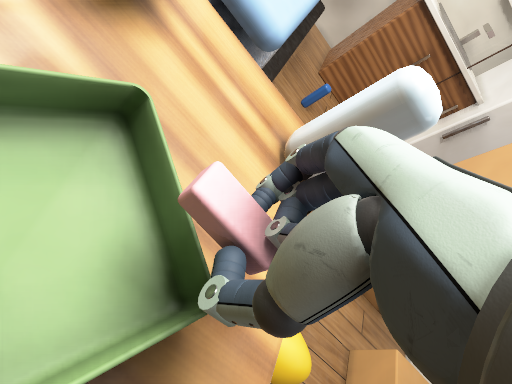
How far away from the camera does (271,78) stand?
4.755 feet

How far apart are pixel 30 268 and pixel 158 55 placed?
0.175 metres

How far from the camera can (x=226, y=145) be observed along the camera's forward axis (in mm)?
262

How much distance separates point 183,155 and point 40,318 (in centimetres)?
12.8

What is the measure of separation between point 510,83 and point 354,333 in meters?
1.999

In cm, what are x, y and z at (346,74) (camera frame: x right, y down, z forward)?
(70.0, -90.9, 243.4)

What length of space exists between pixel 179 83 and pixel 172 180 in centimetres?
11.1

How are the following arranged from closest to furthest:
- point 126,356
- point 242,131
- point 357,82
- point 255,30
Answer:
point 126,356, point 242,131, point 255,30, point 357,82

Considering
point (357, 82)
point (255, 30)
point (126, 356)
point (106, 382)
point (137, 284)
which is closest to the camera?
point (126, 356)

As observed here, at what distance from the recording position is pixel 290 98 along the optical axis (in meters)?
2.045

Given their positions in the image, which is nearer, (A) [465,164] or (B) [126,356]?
(B) [126,356]

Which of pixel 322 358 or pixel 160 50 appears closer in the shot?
pixel 160 50

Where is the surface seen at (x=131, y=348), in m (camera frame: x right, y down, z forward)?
(-0.051, 0.064, 0.128)

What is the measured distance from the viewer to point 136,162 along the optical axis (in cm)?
19.1

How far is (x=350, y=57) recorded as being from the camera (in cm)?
234.5

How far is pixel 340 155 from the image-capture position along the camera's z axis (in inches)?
4.08

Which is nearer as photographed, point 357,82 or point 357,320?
point 357,320

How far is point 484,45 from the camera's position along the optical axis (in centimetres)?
254.7

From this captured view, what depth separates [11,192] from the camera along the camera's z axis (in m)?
0.143

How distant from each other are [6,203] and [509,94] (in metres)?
2.729

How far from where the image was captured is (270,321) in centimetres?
9.1

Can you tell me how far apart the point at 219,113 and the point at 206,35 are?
8.4 cm

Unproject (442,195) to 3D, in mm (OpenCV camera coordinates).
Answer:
(39, 1, 66)
